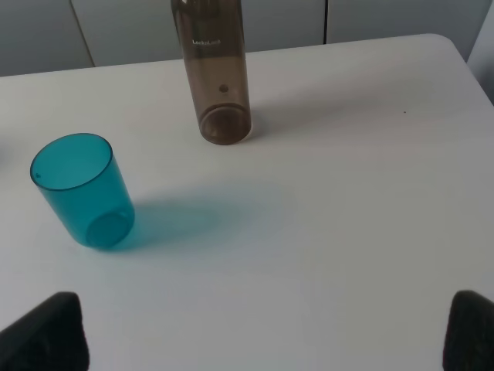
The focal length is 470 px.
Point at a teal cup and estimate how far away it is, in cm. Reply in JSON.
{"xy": [81, 191], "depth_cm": 36.8}
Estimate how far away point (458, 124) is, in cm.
50.2
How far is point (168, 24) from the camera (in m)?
0.73
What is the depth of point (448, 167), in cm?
46.3
